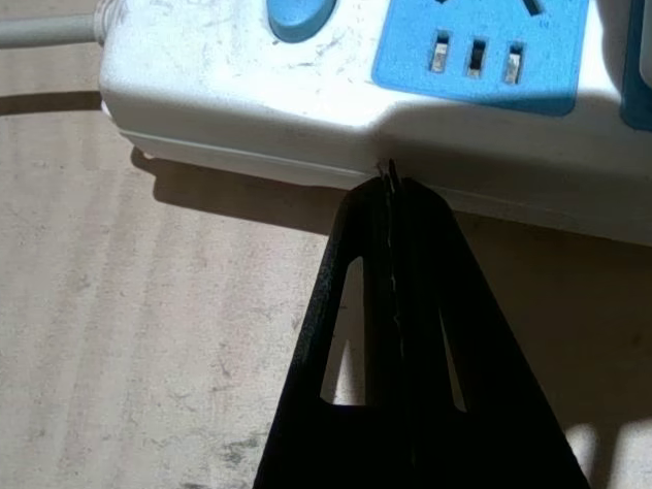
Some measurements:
Camera-wise, point (579, 321) or the power strip at (392, 52), which is closer?

the power strip at (392, 52)

i need the depth for point (497, 131)

about 11.3 centimetres

Farther one, point (258, 386) or point (379, 62)?

point (258, 386)

Judging from the image, how far is the power strip at (392, 52) from point (303, 13)?

about 1.7 centimetres

Please tell me the depth of point (0, 416) as seen from the camera.

about 14.4 centimetres

How much distance separates the camera from point (490, 238)?

about 15.0 centimetres

Could you estimate how far point (303, 13) is from the camera?

about 11.9 centimetres

Can you measure point (497, 131) to point (490, 238)?

about 4.2 centimetres

